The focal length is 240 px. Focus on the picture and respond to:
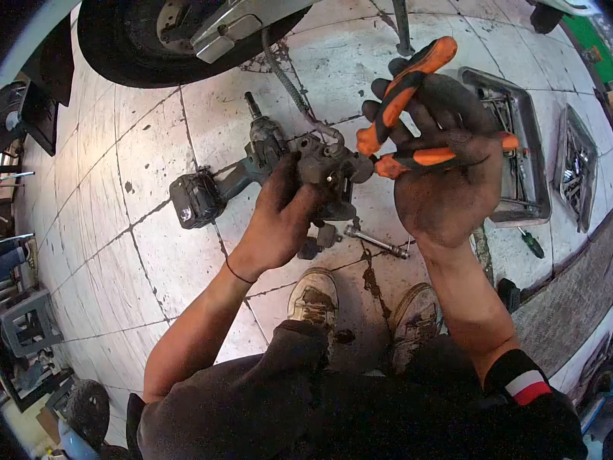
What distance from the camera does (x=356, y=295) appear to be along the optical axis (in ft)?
1.668

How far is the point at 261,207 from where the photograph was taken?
23.3cm

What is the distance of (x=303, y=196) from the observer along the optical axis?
20.6 cm

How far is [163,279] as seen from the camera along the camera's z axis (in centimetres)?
56.6

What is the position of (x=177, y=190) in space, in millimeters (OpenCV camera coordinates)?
(-279, -87, 451)

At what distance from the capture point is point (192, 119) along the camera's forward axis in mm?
508

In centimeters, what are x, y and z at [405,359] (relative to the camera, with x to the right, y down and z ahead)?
(21.5, 28.4, 42.8)

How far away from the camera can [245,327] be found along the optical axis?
1.803 ft

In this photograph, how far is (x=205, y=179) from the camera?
1.497 ft

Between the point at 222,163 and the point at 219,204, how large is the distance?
0.112 m

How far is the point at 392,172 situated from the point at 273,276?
1.311ft

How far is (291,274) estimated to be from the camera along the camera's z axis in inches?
20.27

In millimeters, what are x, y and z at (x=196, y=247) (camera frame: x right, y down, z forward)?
(-273, 41, 539)

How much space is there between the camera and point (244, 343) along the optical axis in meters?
0.558
